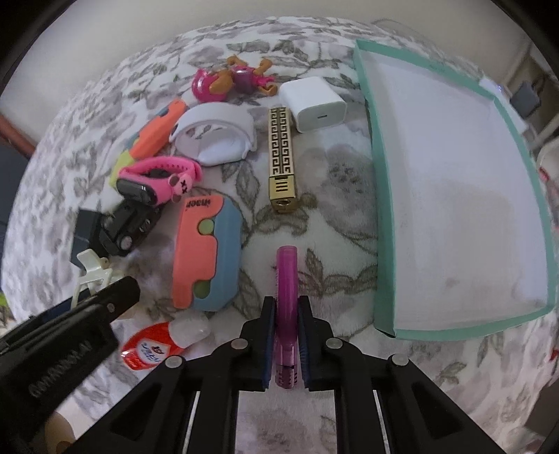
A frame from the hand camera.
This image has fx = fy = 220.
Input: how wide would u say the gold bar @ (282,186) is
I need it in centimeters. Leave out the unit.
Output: 1.5
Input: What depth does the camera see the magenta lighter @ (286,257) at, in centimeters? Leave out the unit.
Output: 11.2
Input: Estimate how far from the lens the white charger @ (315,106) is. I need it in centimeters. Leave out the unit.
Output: 13.1
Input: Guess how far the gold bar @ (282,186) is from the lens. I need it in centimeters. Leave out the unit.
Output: 12.6
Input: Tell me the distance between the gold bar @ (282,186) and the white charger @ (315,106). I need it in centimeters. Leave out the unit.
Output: 7.0
